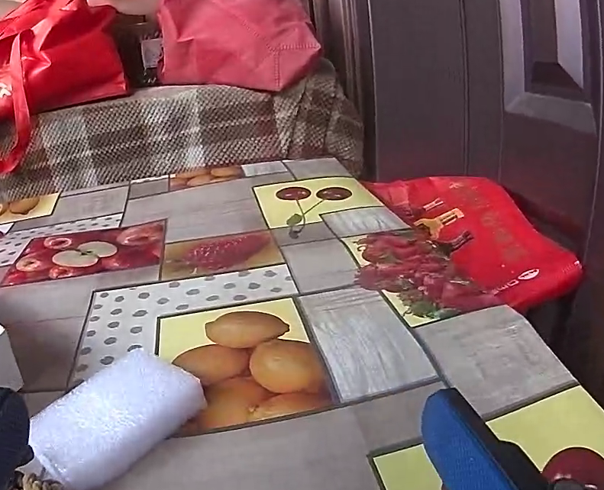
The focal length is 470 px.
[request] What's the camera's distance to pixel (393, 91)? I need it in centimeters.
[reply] Approximately 75.0cm
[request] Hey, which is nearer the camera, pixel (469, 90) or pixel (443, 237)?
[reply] Pixel (443, 237)
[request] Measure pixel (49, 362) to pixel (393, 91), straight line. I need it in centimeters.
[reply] Approximately 66.5cm
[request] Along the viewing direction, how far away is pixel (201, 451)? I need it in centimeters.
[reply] Approximately 21.0cm
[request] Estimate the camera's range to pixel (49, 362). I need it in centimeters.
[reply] Approximately 27.6cm
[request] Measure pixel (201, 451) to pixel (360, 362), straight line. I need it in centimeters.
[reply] Approximately 10.3cm
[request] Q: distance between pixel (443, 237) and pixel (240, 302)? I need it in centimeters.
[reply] Approximately 41.2cm
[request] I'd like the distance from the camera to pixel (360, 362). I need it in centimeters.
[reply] Approximately 26.5cm
